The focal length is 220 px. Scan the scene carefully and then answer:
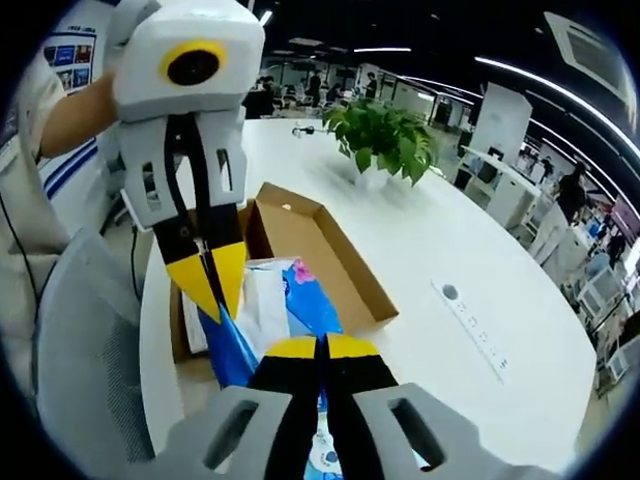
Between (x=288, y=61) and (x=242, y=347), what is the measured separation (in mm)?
6862

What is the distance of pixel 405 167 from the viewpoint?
0.60 m

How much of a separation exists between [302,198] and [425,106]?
6.34m

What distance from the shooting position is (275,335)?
121 mm

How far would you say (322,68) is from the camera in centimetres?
486.5

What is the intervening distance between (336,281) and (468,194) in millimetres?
3774

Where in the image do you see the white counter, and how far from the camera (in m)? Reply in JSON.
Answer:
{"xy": [445, 242], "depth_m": 0.539}

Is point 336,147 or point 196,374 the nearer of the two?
point 196,374

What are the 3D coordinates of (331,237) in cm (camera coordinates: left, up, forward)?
(-2.4, 0.4, 44.3)

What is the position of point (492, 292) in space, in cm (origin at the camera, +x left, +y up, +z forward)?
(-43.0, -13.4, 40.8)

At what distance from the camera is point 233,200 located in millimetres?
118

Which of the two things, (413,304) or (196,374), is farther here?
(413,304)

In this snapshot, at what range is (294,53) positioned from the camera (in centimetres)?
445.9

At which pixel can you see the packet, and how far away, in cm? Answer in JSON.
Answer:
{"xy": [290, 299], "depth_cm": 14.1}

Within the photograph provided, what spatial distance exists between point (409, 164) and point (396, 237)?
0.747 ft

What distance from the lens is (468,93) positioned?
3.63m

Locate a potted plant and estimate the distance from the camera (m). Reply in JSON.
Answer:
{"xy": [378, 138], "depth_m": 0.551}

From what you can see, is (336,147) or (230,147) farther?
(336,147)

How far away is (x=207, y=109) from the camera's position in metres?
0.10

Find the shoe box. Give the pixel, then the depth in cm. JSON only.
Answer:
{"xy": [321, 248], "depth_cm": 41.4}

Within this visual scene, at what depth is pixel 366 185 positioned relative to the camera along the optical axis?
69.5 centimetres
